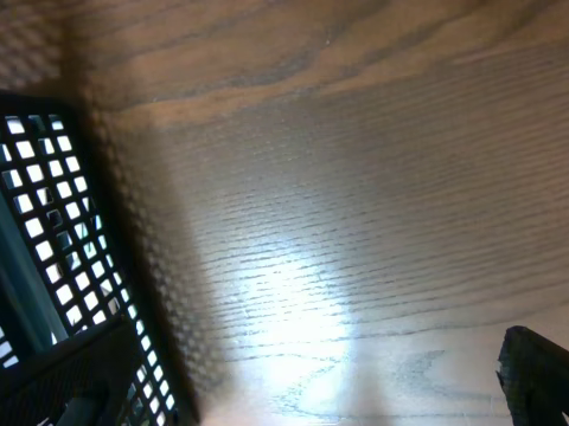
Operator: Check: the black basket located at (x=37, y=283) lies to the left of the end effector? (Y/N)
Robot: Y
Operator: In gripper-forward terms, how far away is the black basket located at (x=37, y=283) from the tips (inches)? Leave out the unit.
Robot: 2.9
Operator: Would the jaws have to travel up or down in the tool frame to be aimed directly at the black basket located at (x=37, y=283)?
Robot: down
